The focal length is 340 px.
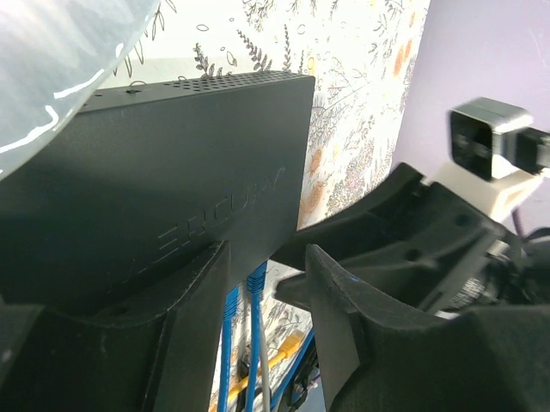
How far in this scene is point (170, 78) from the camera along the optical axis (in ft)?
0.427

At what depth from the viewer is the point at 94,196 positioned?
0.295ft

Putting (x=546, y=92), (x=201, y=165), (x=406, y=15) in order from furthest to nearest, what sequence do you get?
1. (x=546, y=92)
2. (x=406, y=15)
3. (x=201, y=165)

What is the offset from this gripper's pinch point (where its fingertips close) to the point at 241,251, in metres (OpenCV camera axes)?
(-0.012, 0.003, 0.020)

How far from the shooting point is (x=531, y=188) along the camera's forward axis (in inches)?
7.81

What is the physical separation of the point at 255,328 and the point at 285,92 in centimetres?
15.3

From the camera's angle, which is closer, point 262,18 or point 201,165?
point 201,165

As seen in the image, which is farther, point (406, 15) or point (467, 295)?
point (406, 15)

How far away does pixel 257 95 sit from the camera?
13.9 centimetres

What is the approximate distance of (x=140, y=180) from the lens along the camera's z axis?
0.102m

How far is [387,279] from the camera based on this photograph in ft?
0.632

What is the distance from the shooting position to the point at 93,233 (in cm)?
9.4

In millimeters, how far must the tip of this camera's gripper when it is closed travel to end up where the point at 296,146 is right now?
65

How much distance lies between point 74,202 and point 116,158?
16mm

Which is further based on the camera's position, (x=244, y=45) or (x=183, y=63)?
(x=244, y=45)

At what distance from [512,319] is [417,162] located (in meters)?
0.632

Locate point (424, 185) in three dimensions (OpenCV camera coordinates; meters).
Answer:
(0.107, -0.016, 0.229)

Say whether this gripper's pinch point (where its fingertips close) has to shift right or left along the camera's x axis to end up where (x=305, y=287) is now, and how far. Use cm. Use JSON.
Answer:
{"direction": "right", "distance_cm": 2.3}

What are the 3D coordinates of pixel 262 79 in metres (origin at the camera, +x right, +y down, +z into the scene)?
(-0.002, -0.058, 0.149)

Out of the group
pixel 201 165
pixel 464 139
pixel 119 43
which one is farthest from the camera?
pixel 464 139

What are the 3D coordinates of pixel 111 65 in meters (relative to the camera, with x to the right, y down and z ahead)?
(-0.030, -0.027, 0.064)

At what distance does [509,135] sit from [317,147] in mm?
132

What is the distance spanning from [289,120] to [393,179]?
105 millimetres

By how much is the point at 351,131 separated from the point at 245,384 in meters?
0.259

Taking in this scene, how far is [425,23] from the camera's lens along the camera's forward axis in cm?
51.1

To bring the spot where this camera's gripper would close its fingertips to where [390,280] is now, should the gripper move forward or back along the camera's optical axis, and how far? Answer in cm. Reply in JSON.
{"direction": "forward", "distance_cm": 4.4}

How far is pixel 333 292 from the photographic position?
8.9 centimetres
